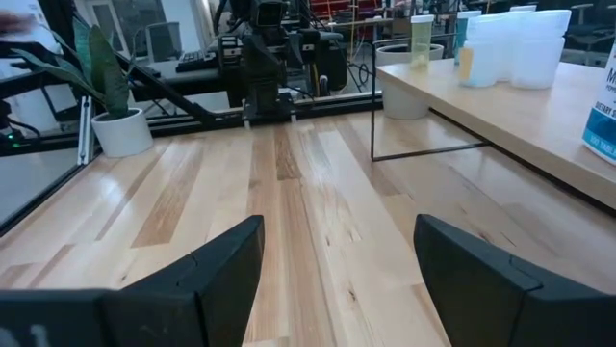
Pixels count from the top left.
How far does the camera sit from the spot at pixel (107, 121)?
Looking through the camera, the spot at pixel (107, 121) is about 59.3 centimetres away.
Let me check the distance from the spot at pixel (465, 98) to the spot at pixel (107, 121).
The straight-line distance between the spot at pixel (465, 98) and the spot at pixel (107, 121) is 62.0 centimetres.
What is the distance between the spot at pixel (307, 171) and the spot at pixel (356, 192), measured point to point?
The spot at pixel (307, 171) and the spot at pixel (356, 192) are 9.9 centimetres apart.
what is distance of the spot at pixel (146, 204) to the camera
The spot at pixel (146, 204) appears at a camera distance of 43.2 centimetres.
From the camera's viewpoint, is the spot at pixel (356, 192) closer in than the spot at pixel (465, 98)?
Nope.
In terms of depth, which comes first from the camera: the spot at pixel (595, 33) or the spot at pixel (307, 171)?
Looking at the spot at pixel (595, 33) and the spot at pixel (307, 171), what sits nearer the lens is the spot at pixel (307, 171).
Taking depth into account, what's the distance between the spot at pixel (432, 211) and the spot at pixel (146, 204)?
Going straight from the spot at pixel (432, 211) to the spot at pixel (146, 204) covers 37.8 centimetres.
